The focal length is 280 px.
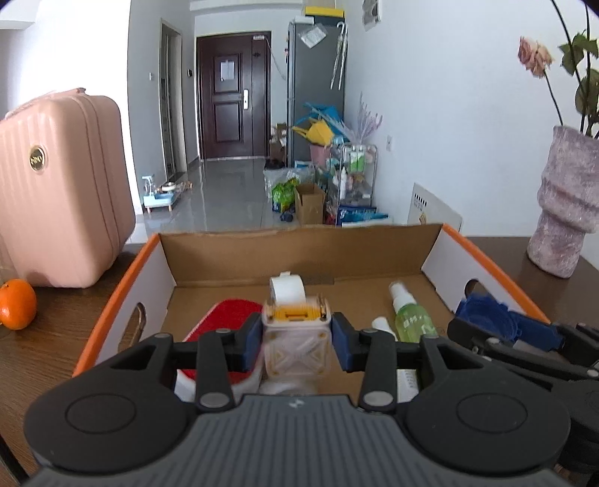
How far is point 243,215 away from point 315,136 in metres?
0.94

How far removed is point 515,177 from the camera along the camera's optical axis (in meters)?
0.64

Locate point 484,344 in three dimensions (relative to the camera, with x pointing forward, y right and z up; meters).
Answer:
(0.120, 0.100, -0.051)

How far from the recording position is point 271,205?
2615 mm

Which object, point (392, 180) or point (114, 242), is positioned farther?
point (392, 180)

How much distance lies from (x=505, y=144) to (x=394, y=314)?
779mm

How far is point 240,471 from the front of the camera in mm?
37

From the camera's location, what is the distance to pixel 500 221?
2.387ft

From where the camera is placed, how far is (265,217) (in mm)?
2405

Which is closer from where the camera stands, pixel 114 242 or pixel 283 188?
pixel 114 242

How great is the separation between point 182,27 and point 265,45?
4.386 ft

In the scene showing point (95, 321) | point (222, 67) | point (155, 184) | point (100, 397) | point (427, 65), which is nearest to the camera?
point (100, 397)

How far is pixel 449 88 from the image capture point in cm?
88.8

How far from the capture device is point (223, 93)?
3.80 metres

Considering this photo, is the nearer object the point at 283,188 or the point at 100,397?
the point at 100,397

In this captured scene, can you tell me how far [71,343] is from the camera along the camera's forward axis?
8.21 inches

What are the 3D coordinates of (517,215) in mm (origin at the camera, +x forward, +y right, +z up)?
(644, 659, 104)

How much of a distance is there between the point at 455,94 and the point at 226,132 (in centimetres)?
392.4

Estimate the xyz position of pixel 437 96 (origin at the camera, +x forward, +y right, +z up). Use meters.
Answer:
(0.990, 0.616, 0.676)

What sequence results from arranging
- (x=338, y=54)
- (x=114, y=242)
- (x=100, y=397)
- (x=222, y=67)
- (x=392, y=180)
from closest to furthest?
(x=100, y=397) → (x=114, y=242) → (x=392, y=180) → (x=338, y=54) → (x=222, y=67)

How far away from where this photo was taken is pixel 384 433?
0.155 feet

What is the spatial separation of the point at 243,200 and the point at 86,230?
2.58m

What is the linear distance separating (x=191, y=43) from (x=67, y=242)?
4.48 m
